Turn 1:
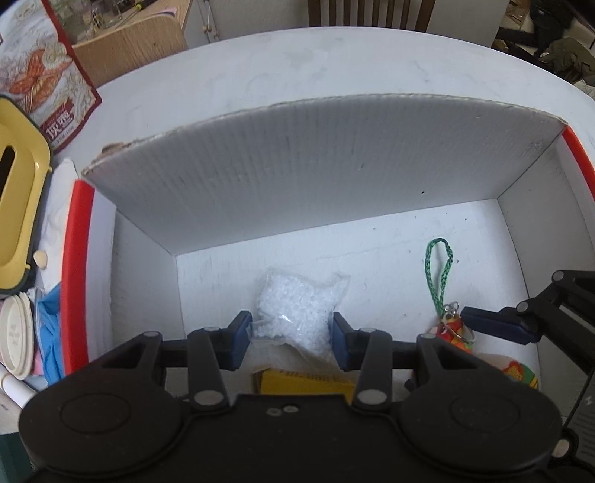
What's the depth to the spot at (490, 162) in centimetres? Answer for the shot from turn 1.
Roughly 13.5 cm.
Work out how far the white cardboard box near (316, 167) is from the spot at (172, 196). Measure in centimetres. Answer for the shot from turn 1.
Around 6.9 cm, point to point.
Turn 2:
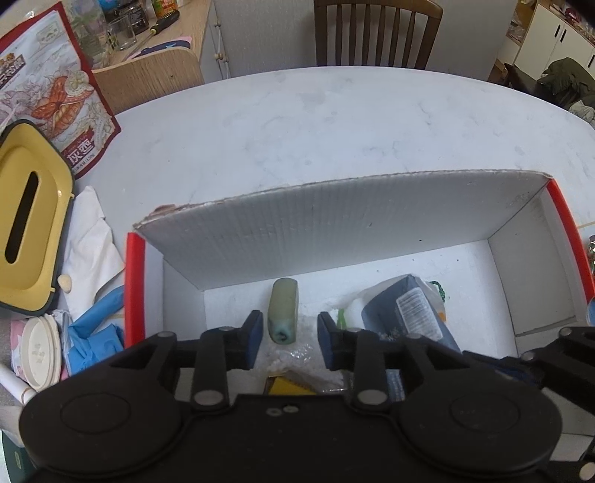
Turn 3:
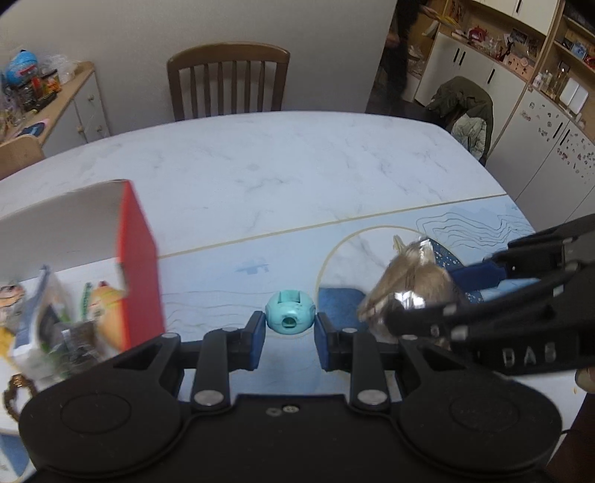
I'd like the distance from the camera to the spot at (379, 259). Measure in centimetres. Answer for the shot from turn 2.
21.4 cm.
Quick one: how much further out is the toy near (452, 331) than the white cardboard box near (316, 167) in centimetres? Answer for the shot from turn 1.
I'd say 2.3 cm.
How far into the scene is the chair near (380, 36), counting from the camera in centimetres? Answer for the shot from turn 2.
Close to 68.1 cm.
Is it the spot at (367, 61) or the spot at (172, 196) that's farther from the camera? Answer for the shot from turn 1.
My answer is the spot at (367, 61).
